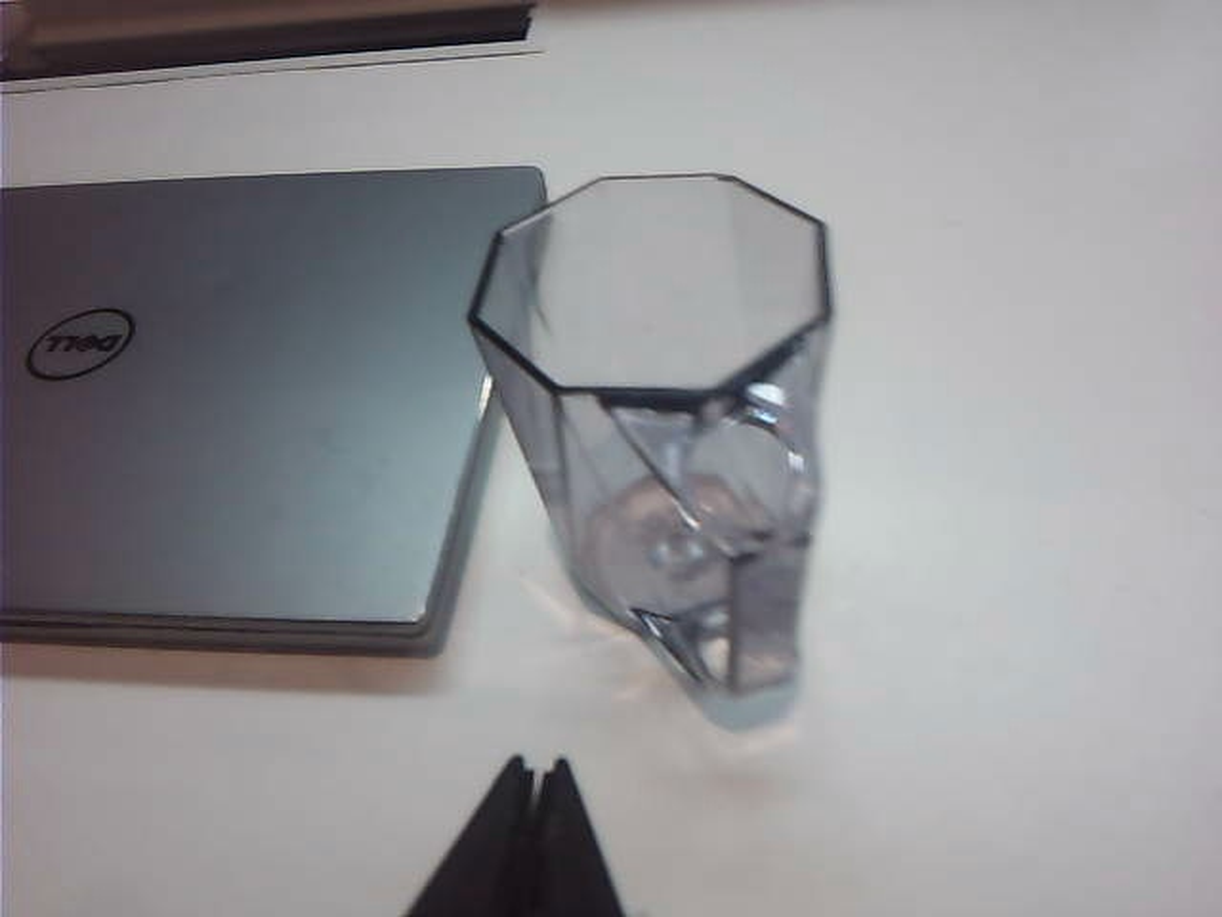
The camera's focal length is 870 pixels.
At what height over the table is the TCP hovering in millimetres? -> about 121 mm
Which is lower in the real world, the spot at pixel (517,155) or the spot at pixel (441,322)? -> the spot at pixel (517,155)
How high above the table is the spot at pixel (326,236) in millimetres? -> about 21 mm
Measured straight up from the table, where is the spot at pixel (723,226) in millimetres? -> about 89 mm
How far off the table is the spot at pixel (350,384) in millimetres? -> about 20 mm
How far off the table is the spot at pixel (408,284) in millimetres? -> about 20 mm
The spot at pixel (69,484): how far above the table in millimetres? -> about 20 mm
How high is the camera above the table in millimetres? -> about 215 mm
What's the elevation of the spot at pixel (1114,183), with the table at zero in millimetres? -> about 0 mm
